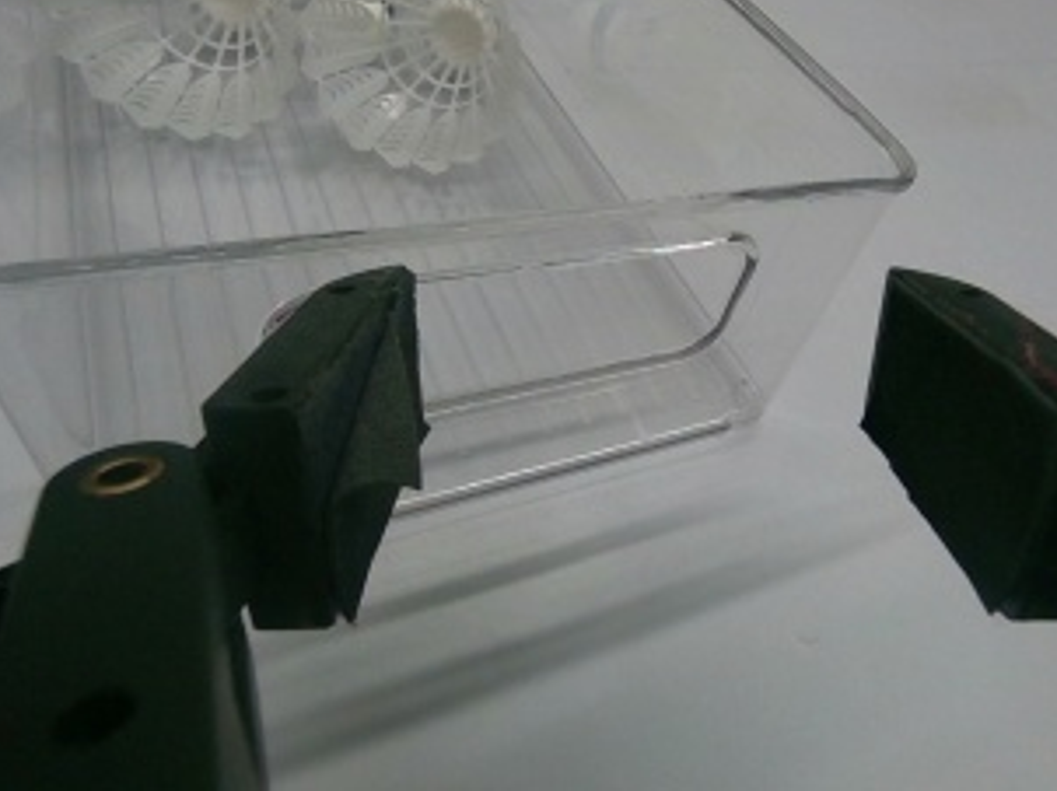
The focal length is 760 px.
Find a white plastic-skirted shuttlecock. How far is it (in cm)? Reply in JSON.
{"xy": [180, 33], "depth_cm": 23.2}
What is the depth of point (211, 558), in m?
0.062
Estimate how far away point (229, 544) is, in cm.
7.1
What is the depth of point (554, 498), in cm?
16.7
